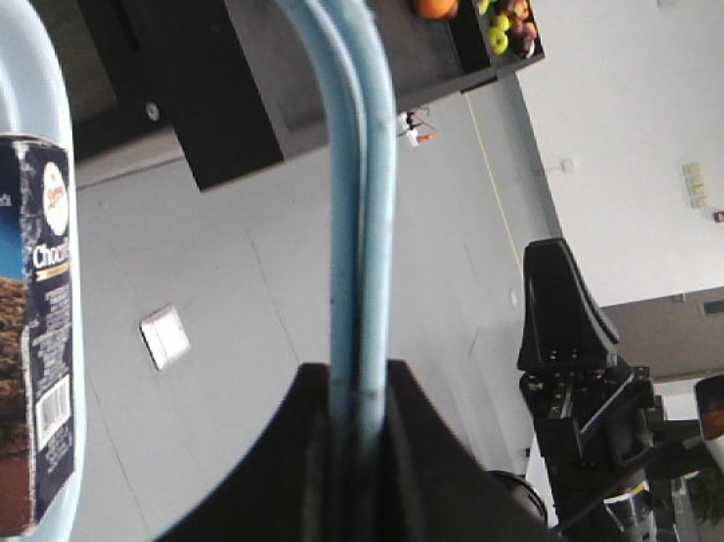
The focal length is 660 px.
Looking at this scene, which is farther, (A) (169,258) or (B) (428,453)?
(A) (169,258)

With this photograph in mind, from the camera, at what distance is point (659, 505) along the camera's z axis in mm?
467

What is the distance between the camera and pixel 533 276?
0.377m

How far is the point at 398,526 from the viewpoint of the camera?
75 mm

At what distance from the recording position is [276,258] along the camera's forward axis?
2040 millimetres

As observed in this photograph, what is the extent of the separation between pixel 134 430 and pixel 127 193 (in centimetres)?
53.0

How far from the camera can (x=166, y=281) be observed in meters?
1.565

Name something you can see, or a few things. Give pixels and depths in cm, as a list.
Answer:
- box [3, 352]: 20.0 cm
- handle [359, 150]: 9.5 cm

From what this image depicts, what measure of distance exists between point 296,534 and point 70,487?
0.202 m

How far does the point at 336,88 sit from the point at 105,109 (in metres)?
0.650

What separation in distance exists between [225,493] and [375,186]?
4.5cm

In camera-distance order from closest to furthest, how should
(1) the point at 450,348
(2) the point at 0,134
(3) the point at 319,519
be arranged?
(3) the point at 319,519 < (2) the point at 0,134 < (1) the point at 450,348

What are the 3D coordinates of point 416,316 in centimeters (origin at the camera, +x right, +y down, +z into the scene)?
(24.6, 20.4, 298.1)

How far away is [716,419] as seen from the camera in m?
0.353

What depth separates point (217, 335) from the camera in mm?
1689

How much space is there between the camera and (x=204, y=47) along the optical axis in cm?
57.5

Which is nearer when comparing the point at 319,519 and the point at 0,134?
the point at 319,519

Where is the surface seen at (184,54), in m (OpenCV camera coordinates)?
(-0.159, -0.193, 0.582)
